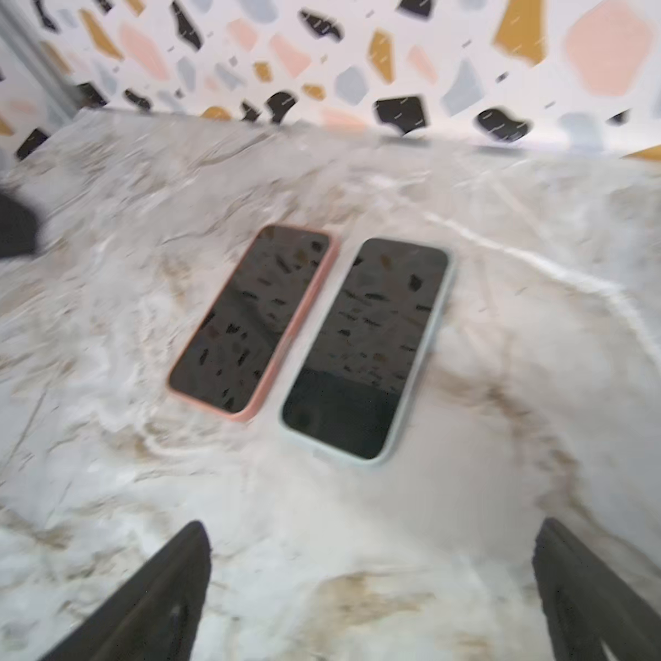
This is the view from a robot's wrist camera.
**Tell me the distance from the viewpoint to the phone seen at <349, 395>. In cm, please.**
22.1 centimeters

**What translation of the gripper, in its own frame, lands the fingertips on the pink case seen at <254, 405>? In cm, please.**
Left: 7.3 centimeters; down: 5.9 centimeters; forward: 12.8 centimeters

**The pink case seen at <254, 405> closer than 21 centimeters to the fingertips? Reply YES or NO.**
YES

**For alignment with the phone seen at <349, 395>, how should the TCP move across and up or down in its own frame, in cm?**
Left: 1.2 centimeters; down: 4.6 centimeters

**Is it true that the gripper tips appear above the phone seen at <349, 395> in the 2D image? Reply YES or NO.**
NO

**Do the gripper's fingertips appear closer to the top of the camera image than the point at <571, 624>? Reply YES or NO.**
YES

